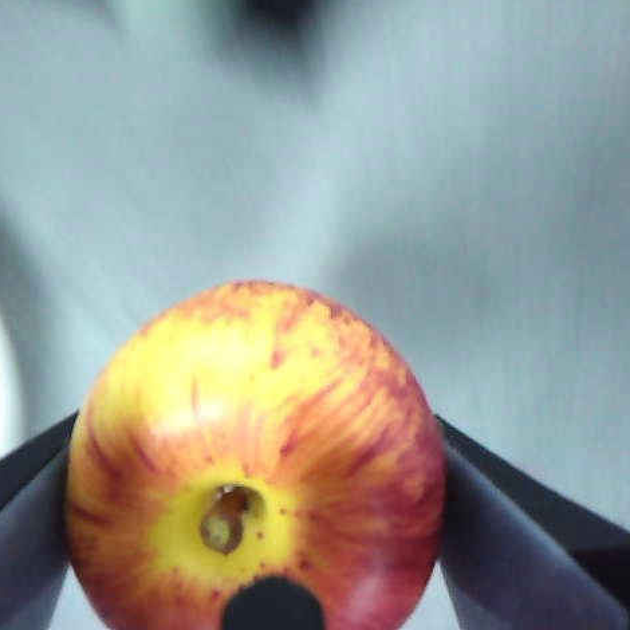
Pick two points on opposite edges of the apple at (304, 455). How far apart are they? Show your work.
Physical size ~ 6.3 cm
Edge pixels: (70, 455), (444, 455)
Size in pixels = 444 - 70 = 374 px
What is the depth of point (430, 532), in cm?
9.9
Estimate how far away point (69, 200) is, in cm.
24.9
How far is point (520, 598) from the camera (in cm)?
9.0
